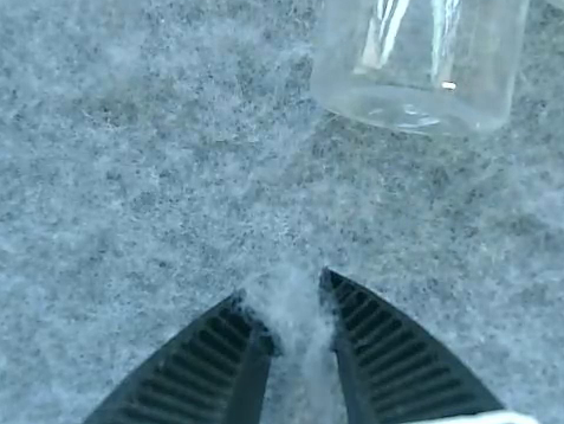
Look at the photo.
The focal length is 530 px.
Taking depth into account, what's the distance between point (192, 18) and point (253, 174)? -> 4.4 cm.
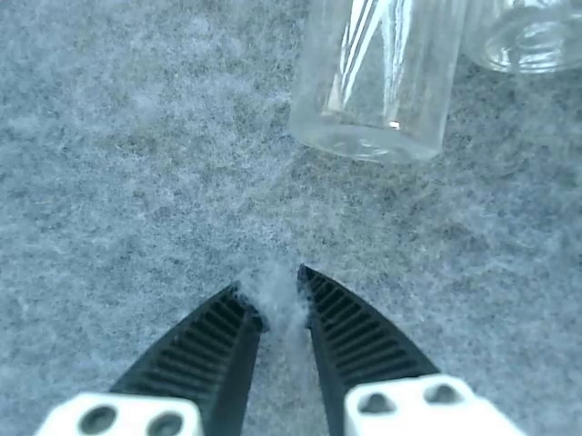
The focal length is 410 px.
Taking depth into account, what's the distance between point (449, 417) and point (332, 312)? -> 4.3 cm.
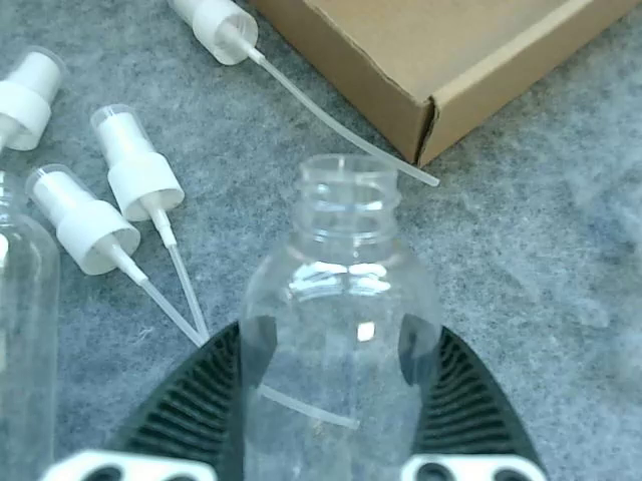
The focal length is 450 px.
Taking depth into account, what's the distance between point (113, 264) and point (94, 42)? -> 11.5 cm.
